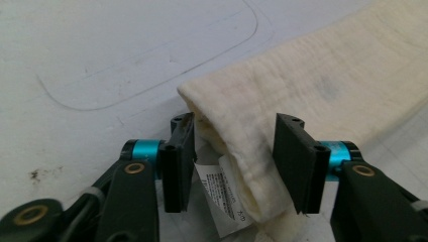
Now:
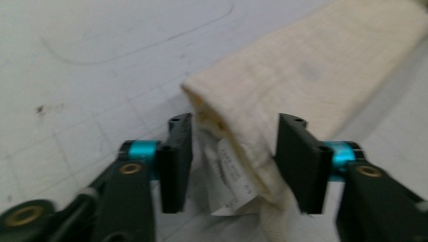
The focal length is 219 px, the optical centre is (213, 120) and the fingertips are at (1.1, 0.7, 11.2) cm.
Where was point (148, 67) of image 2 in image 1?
[160, 112]
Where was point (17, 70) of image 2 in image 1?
[8, 121]
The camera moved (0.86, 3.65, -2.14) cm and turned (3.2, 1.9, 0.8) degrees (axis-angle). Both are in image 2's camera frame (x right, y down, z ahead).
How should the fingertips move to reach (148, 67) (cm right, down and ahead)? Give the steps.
Match in image 1: (160, 112)
Lens distortion: small
With the camera's turn undone = (160, 112) rotated by (-3.2, -1.9, -0.8) degrees = (152, 125)
Shift in y = 125 - 67 = 58 px
Pixels from centre = 125 - 120 = 5 px
Depth = (focal length * move down - pixels from centre * move ahead) / shift = (219 * 3.65 - 5 * (-2.14)) / 58 = (799.35 - (-10.7)) / 58 = 810.05 / 58 = 14.0 cm
Right of the camera = (x - centre x) * depth / focal length = (148 - 213) * 14.0 / 219 = -4.2 cm
Down from the camera = (y - centre y) * depth / focal length = (67 - 120) * 14.0 / 219 = -3.4 cm
From the fingertips = (right, down, depth) - fingertips = (-4.2, -3.4, 14.0) - (1.1, 0.7, 11.2) = (-5.3, -4.1, 2.8) cm
Between the fingers? no
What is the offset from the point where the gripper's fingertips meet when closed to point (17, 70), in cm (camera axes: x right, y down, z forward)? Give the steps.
Match in image 1: (8, 121)
Lens distortion: small
With the camera's turn undone = (8, 121) rotated by (-3.2, -1.9, -0.8) degrees = (-6, 136)
Shift in y = 136 - 70 = 66 px
Pixels from centre = 136 - 120 = 16 px
Depth = (focal length * move down - pixels from centre * move ahead) / shift = (219 * 3.65 - 16 * (-2.14)) / 66 = (799.35 - (-34.24)) / 66 = 833.59 / 66 = 12.6 cm
Right of the camera = (x - centre x) * depth / focal length = (17 - 213) * 12.6 / 219 = -11.3 cm
Down from the camera = (y - centre y) * depth / focal length = (70 - 120) * 12.6 / 219 = -2.9 cm
From the fingertips = (right, down, depth) - fingertips = (-11.3, -2.9, 12.6) - (1.1, 0.7, 11.2) = (-12.4, -3.6, 1.4) cm
Between the fingers? no
